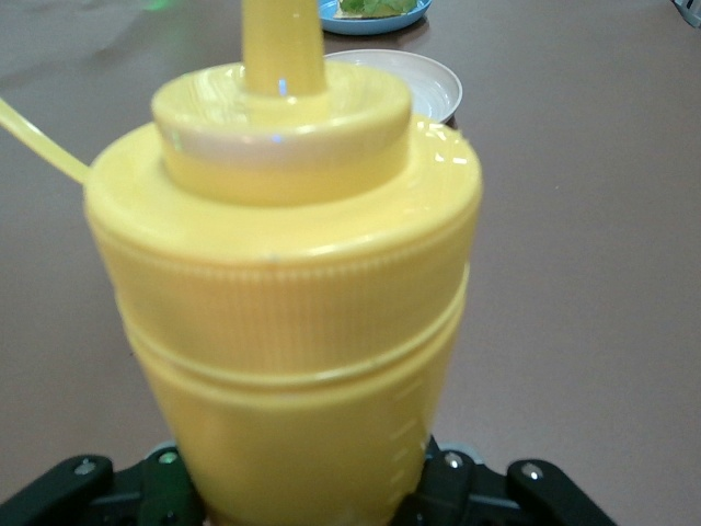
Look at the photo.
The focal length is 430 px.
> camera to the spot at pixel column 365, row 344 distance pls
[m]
0.096m
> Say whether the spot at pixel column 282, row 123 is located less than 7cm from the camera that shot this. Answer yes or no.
no
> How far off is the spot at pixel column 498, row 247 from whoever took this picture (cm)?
30.9cm
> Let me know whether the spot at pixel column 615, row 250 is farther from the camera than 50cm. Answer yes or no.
no
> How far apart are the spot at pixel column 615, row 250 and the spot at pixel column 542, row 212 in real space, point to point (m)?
0.058m
